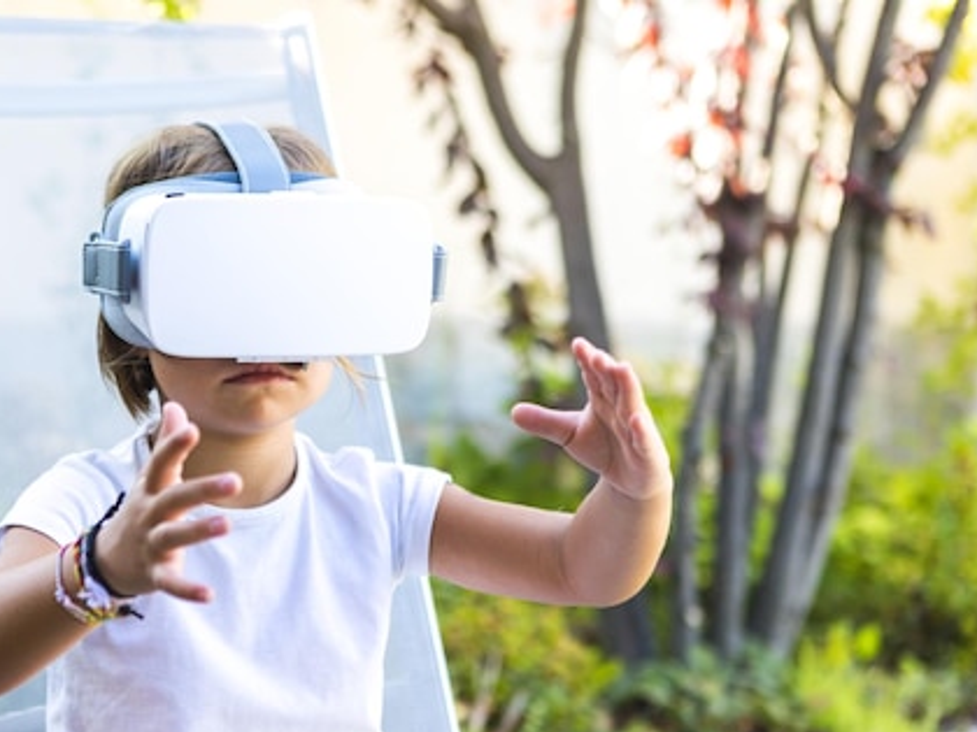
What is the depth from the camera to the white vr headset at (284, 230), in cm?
193.3
